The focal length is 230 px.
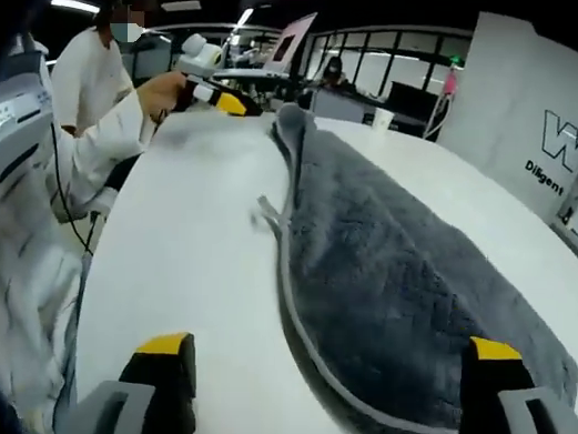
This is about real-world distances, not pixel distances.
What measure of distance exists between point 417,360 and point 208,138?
47.9 centimetres

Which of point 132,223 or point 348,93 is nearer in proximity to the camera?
point 132,223

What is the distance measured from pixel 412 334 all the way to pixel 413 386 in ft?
0.133

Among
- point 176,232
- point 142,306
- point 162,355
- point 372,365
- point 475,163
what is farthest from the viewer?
point 475,163

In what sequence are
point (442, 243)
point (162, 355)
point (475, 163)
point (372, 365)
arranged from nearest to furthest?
point (162, 355) → point (372, 365) → point (442, 243) → point (475, 163)

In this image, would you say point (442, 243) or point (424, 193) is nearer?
point (442, 243)

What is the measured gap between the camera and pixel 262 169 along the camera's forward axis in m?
0.344

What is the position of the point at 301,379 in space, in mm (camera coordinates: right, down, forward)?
(4, 97, 117)

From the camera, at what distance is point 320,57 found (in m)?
5.968

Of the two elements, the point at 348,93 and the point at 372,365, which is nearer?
the point at 372,365

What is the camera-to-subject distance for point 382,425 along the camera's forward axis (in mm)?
86

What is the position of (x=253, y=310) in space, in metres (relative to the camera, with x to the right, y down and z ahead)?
(-0.026, 0.065, 0.156)

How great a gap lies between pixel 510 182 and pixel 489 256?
250.6 centimetres

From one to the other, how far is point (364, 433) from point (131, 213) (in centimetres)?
28.7

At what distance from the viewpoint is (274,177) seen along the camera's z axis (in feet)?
1.074

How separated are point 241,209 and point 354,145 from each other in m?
0.397

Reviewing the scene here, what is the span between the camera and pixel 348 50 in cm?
478.0

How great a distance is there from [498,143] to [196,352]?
2905 millimetres

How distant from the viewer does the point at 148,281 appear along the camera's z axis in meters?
0.158

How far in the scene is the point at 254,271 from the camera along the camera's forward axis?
0.186 meters

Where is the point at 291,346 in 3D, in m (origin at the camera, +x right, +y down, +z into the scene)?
(-0.001, 0.084, 0.136)

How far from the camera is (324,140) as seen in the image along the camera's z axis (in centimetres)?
48.0

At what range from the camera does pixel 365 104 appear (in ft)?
6.761
